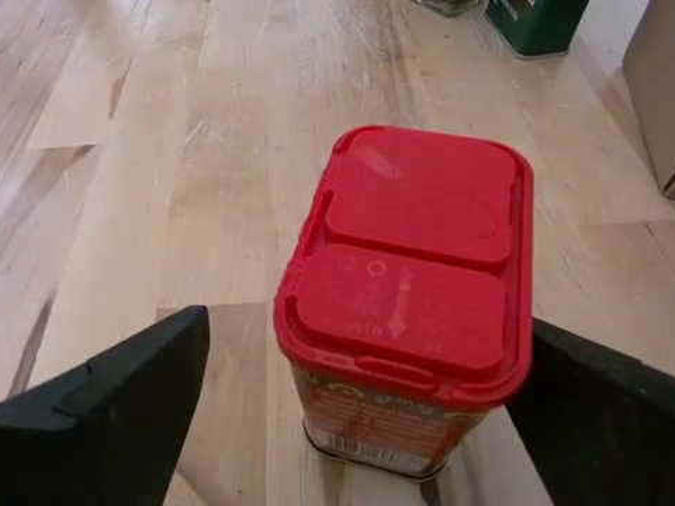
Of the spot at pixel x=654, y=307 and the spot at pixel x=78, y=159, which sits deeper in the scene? spot at pixel x=78, y=159
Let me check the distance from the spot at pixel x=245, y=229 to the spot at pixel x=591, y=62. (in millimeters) 223
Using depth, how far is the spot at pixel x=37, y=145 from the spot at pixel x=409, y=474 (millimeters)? 244
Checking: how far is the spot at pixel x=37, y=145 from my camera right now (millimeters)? 236
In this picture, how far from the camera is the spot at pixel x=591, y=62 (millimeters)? 270
